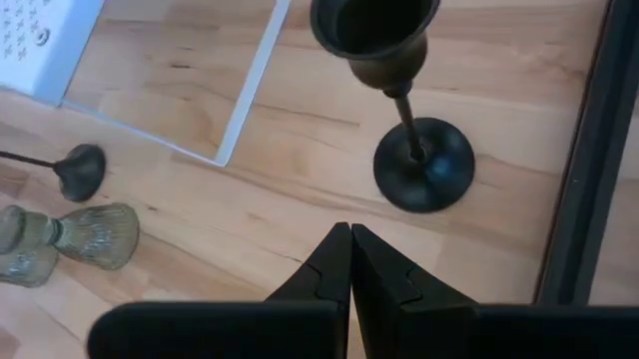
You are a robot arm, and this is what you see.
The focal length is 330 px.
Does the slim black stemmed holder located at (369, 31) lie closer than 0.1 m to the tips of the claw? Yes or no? yes
